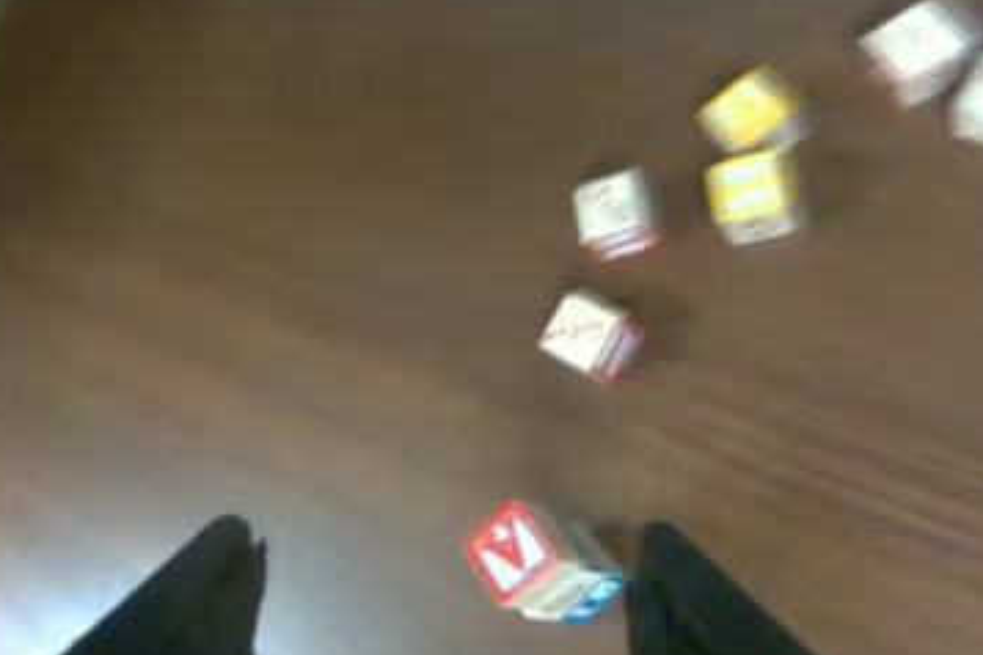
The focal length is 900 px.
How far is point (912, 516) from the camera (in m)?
0.35
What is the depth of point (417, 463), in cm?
46.4
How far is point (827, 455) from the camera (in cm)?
37.0
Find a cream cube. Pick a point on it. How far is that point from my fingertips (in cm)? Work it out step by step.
Where the fingertips would meet: at (436, 564), depth ~ 9.5 cm
Cream cube: at (926, 42), depth ~ 38.3 cm
Forward = object depth - fingertip depth = 38.3 - 9.5 = 28.8 cm
Right of the fingertips ~ 21.1 cm
Down from the fingertips ~ -11.8 cm
Total distance = sqrt(forward**2 + right**2 + down**2) = sqrt(28.8**2 + 21.1**2 + (-11.8)**2) = 37.6 cm
